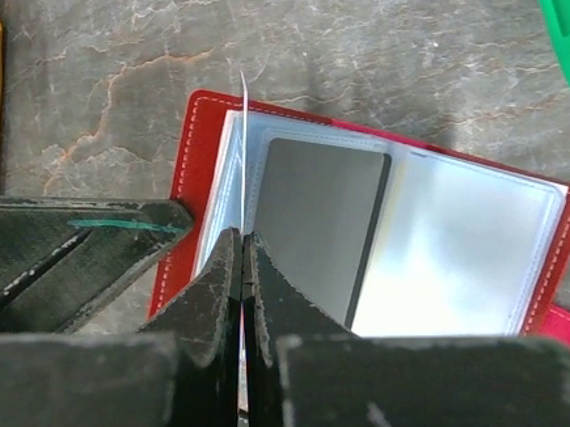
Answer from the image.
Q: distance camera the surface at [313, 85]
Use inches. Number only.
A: 9.1
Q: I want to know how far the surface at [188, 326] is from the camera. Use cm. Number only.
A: 8.3
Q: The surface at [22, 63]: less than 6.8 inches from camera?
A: No
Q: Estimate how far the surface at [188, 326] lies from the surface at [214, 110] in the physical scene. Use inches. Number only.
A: 4.4
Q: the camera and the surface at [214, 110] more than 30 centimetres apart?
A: No
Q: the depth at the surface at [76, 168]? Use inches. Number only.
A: 12.7
